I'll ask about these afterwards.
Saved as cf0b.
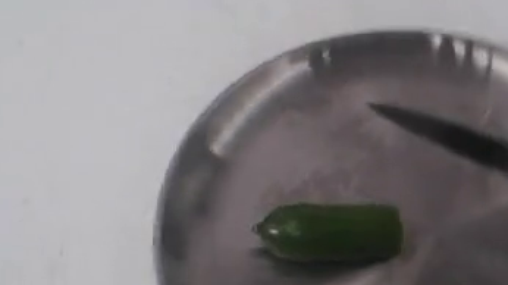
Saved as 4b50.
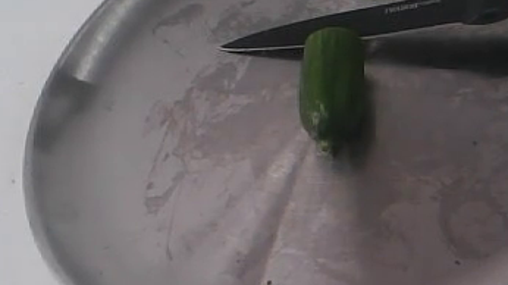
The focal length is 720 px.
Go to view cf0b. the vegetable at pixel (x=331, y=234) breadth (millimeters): 25
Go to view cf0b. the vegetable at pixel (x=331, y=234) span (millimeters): 64
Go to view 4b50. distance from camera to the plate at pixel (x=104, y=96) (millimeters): 315
